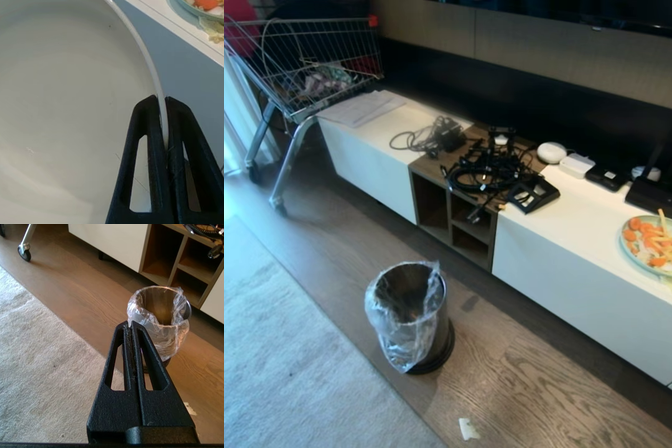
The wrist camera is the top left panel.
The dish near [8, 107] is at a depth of 19.1 centimeters.
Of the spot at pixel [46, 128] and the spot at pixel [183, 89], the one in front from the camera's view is the spot at pixel [46, 128].
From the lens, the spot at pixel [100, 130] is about 18.3 centimeters away.
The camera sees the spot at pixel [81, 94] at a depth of 18.1 centimeters.
